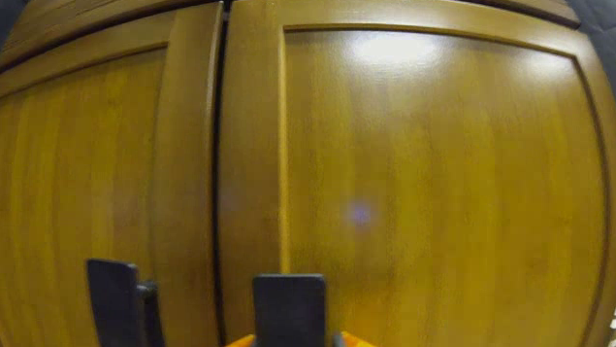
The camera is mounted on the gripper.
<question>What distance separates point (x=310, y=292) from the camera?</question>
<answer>11.5 centimeters</answer>
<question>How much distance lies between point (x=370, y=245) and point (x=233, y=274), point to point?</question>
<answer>7.1 centimeters</answer>
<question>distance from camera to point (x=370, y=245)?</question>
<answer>14.6 centimeters</answer>
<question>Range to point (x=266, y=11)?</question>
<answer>16.6 centimeters</answer>
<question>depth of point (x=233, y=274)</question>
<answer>14.6 centimeters</answer>
